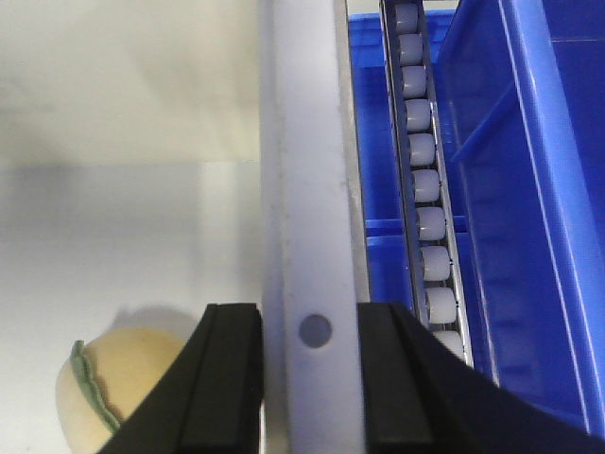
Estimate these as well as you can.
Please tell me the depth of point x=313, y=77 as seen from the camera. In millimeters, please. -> 103 mm.
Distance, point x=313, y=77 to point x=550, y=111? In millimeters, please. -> 163 mm.
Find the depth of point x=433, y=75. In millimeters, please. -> 439 mm.
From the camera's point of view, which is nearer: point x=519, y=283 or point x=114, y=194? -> Point x=519, y=283.
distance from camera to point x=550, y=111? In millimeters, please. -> 220 mm.
